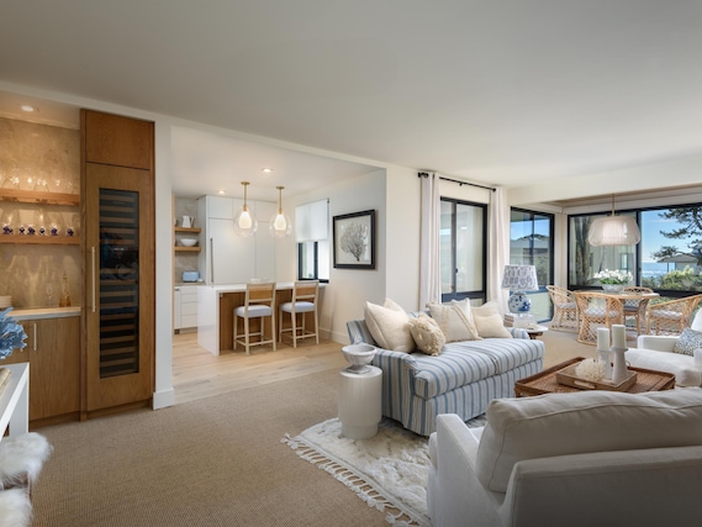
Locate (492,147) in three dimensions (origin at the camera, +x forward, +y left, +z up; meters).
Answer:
(4.21, -1.59, 1.29)

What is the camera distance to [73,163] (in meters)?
3.41

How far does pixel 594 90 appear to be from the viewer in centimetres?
277

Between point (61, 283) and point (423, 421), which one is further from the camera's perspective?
point (61, 283)

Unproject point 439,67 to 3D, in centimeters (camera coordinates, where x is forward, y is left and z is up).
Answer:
(245, -58, 127)

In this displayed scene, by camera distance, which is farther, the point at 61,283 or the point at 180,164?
the point at 180,164

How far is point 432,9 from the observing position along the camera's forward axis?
187 centimetres

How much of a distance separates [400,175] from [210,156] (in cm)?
239

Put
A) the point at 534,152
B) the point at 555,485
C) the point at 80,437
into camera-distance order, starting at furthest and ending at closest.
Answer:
1. the point at 534,152
2. the point at 80,437
3. the point at 555,485

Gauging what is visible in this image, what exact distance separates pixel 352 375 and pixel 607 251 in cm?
658

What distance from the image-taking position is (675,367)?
2.95 m

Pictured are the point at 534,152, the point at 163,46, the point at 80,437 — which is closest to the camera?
the point at 163,46

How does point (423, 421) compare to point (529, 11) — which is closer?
point (529, 11)

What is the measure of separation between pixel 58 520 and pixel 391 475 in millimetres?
1703

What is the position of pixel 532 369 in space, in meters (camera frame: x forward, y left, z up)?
(3.47, -1.68, -0.98)

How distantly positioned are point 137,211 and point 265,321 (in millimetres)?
2832

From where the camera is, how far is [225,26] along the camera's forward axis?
205cm

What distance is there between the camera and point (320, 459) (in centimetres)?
242

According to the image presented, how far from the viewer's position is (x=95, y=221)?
304cm

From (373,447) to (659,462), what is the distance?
1.84m

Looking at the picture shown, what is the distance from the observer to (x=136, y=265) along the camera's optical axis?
321 cm

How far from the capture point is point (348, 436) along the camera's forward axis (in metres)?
2.67

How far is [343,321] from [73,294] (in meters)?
3.37
